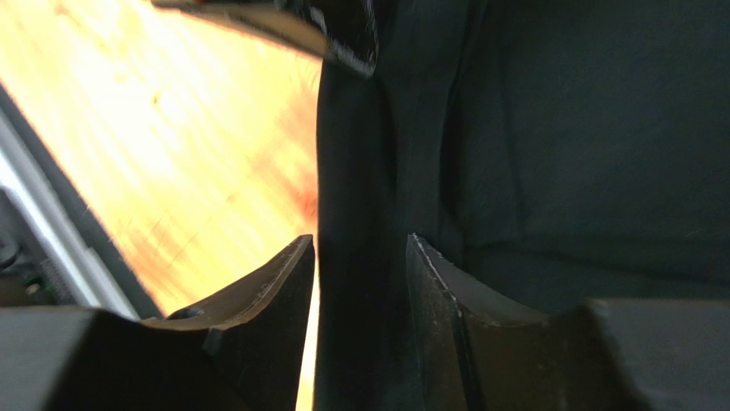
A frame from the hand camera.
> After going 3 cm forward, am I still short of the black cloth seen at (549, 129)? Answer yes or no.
Yes
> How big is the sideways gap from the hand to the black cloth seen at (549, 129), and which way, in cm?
The left/right displacement of the black cloth seen at (549, 129) relative to the tool tip is 8.3 cm to the right.
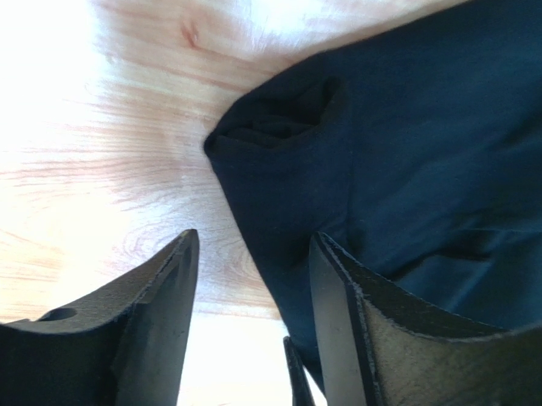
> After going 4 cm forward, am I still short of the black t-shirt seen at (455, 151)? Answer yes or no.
Yes
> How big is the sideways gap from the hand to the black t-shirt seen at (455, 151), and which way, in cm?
The left/right displacement of the black t-shirt seen at (455, 151) relative to the tool tip is 9.3 cm to the right.
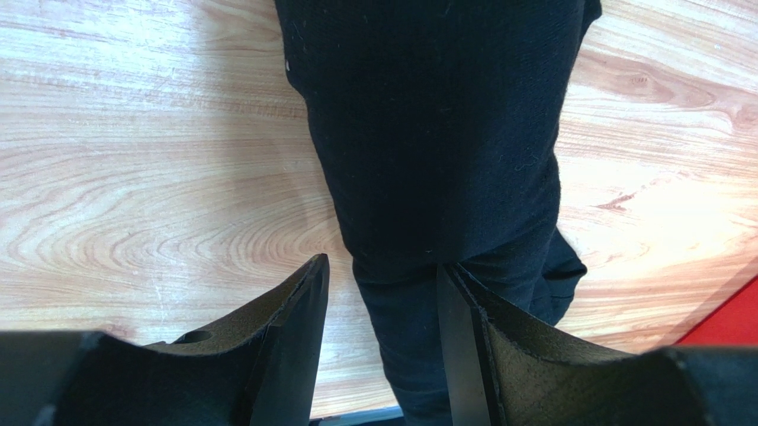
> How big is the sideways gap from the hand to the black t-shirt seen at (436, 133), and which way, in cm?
The left/right displacement of the black t-shirt seen at (436, 133) relative to the tool tip is 1.6 cm to the right.
